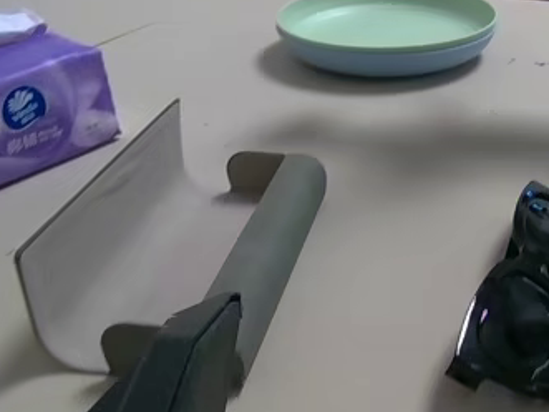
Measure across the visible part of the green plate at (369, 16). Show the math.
Actual size ~ 19.0 cm
Edge pixels: (279, 13), (493, 22)
Size in the image = sqrt((493 - 279)**2 + (22 - 13)**2) = 214 px
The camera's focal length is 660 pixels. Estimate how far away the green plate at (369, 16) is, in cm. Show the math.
Depth = focal length * actual size / size in the image = 660 * 19.0 / 214 = 58.6 cm
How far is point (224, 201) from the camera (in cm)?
37.7
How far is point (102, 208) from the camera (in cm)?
29.6
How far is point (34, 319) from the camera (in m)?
0.258
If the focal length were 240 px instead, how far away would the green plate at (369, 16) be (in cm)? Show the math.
Depth = focal length * actual size / size in the image = 240 * 19.0 / 214 = 21.3 cm
